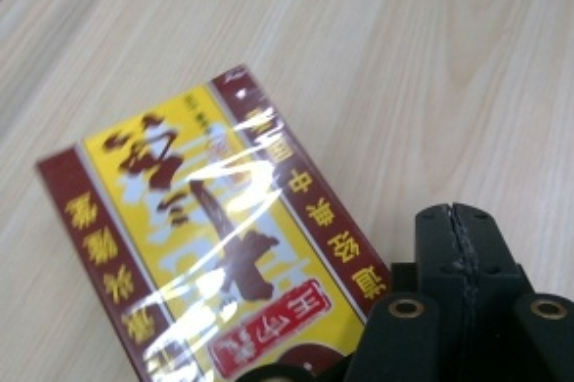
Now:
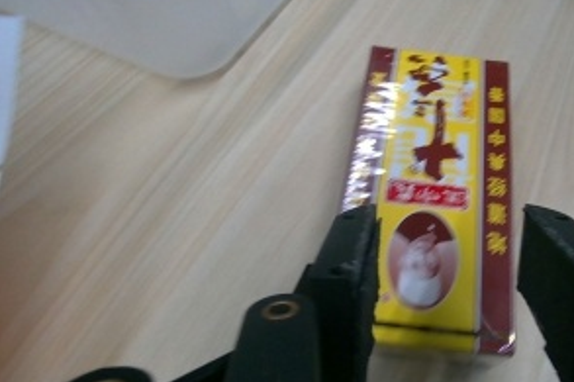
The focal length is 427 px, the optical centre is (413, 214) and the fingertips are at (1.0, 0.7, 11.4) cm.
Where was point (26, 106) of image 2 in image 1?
out of view
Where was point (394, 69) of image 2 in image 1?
[95, 177]
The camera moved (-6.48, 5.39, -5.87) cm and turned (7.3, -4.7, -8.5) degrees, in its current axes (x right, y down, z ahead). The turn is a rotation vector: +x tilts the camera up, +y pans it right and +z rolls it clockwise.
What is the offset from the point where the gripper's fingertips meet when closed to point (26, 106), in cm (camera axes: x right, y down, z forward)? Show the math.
In image 1: out of view, so can't triangulate
Depth by eye ~ 17.9 cm
Right of the camera ~ -16.4 cm
Down from the camera ~ -4.5 cm
From the fingertips = (right, down, depth) - fingertips = (-16.4, -4.5, 17.9) - (1.0, 0.7, 11.4) = (-17.4, -5.2, 6.5) cm
Between the fingers? no
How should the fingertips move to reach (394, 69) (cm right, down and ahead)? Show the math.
In image 1: (95, 177)
Lens distortion: small
Without the rotation = (95, 177) rotated by (-7.3, 4.7, 8.5) degrees = (153, 191)
Disparity in x = 153 - 394 = -241 px
Pixels from centre = 153 - 413 = -260 px
Depth = (focal length * move right - pixels from centre * move ahead) / disparity = (427 * (-6.48) - (-260) * (-5.87)) / (-241) = (-2766.96 - 1526.2) / (-241) = -4293.16 / (-241) = 17.8 cm
Right of the camera = (x - centre x) * depth / focal length = (394 - 413) * 17.8 / 427 = -0.8 cm
Down from the camera = (y - centre y) * depth / focal length = (69 - 214) * 17.8 / 427 = -6.0 cm
From the fingertips = (right, down, depth) - fingertips = (-0.8, -6.0, 17.8) - (1.0, 0.7, 11.4) = (-1.8, -6.7, 6.4) cm
Between the fingers? no
